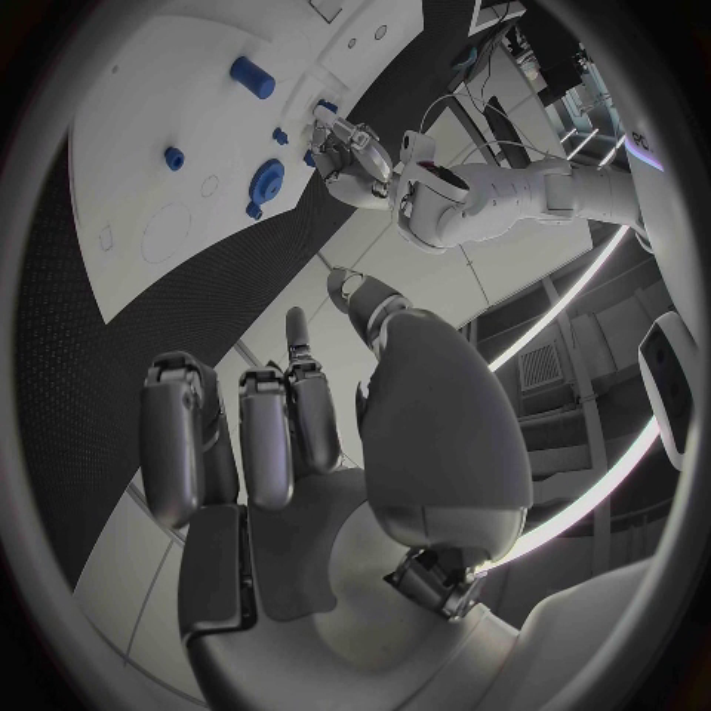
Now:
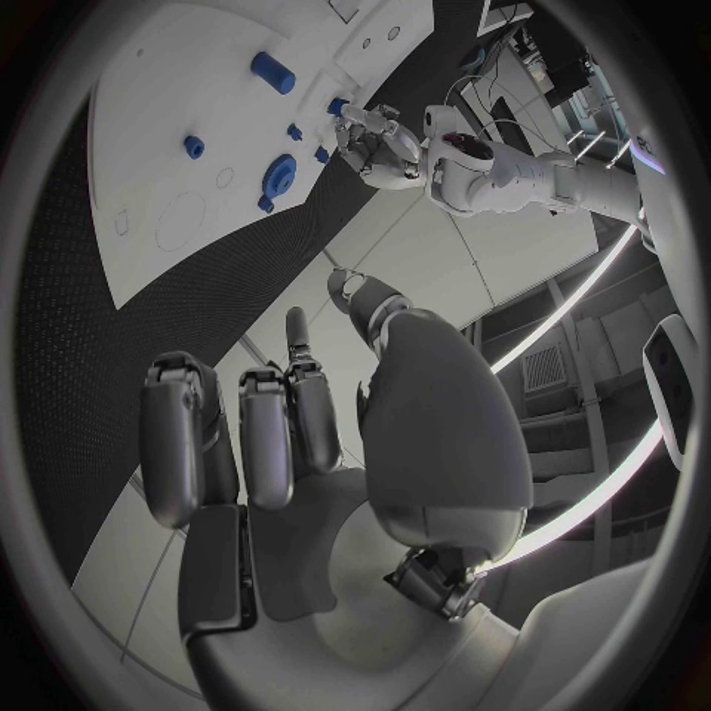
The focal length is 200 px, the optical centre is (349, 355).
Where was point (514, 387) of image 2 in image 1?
[511, 385]
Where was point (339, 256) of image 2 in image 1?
[334, 259]
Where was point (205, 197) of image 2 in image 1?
[190, 207]
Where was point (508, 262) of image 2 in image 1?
[503, 262]
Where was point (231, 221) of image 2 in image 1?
[219, 229]
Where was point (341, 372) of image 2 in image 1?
[340, 372]
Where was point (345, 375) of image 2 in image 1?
[344, 375]
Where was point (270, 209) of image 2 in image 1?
[258, 216]
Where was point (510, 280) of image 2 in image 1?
[505, 279]
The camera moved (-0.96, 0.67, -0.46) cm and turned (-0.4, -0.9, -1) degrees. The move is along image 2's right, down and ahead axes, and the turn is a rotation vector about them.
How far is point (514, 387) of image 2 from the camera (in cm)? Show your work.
Same point in image 1: (511, 385)
Lens distortion: too large to triangulate
Depth by eye ≈ 217.7 cm
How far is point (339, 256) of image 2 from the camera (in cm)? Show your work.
Same point in image 1: (334, 259)
Lens distortion: too large to triangulate
Depth by eye ≈ 137.7 cm
